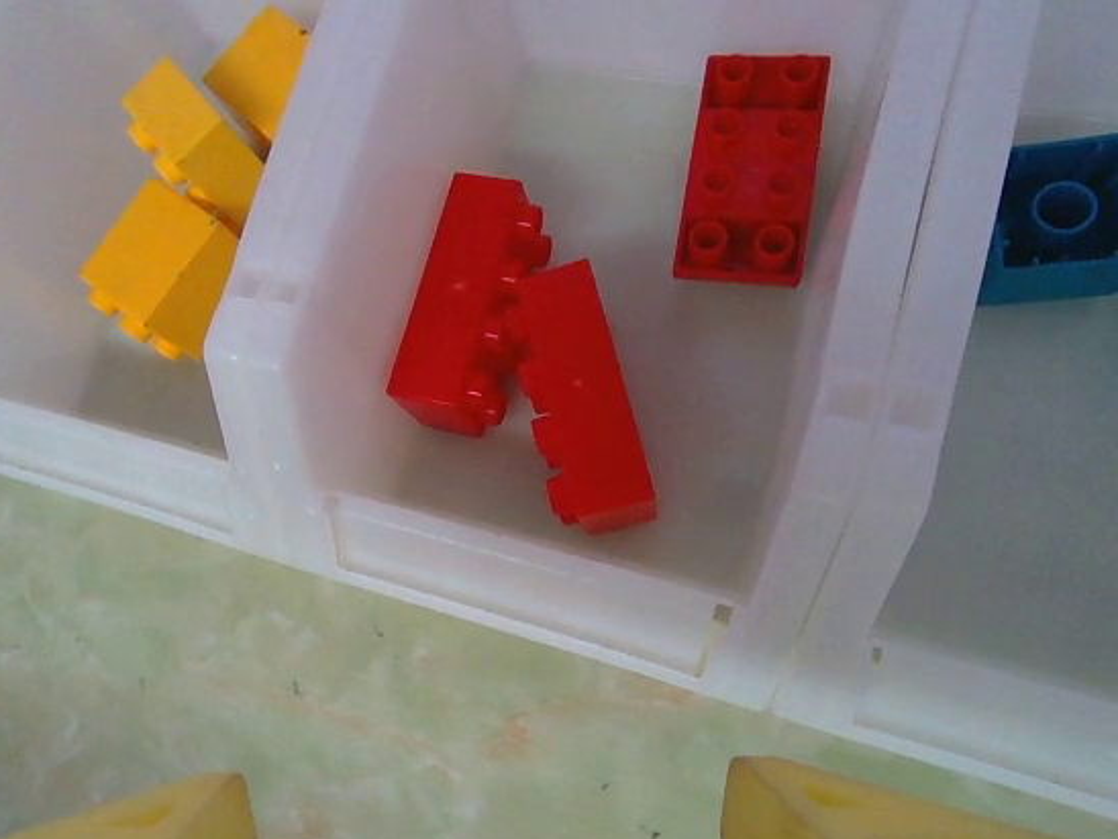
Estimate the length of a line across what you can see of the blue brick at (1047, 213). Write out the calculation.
Physical size ≈ 3.6 cm
Opposite edges: (1047, 143), (1047, 301)
Size in pixels = 301 - 143 = 158 px
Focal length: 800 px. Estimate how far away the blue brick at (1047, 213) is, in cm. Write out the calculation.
Depth = focal length · physical size / size in pixels = 800 · 3.6 / 158 = 18.2 cm
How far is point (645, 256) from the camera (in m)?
0.228
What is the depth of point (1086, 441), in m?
0.190
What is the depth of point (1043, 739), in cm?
14.9
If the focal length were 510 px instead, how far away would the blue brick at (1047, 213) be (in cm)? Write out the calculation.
Depth = focal length · physical size / size in pixels = 510 · 3.6 / 158 = 11.6 cm
